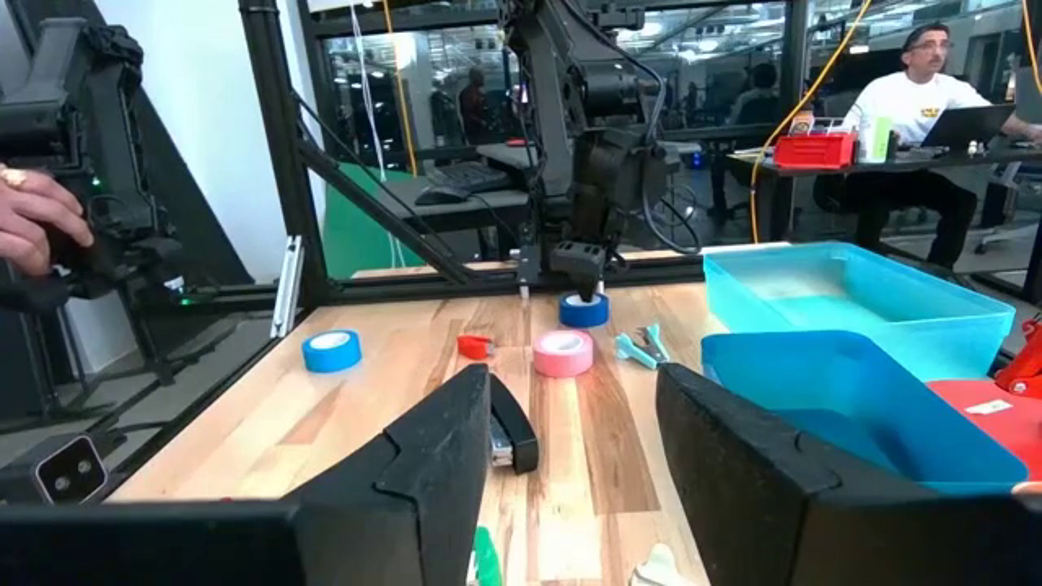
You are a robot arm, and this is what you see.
<question>Would it be wrong to deny that the blue roll near x=331, y=349 is to the right of the pink roll near x=565, y=344, from the camera's perspective?
(A) no
(B) yes</question>
<answer>A</answer>
<question>Suppose the blue roll near x=331, y=349 stays put and the pink roll near x=565, y=344 is blown toward it. Would the pink roll near x=565, y=344 drift to the right in the photo?
(A) no
(B) yes</question>
<answer>A</answer>
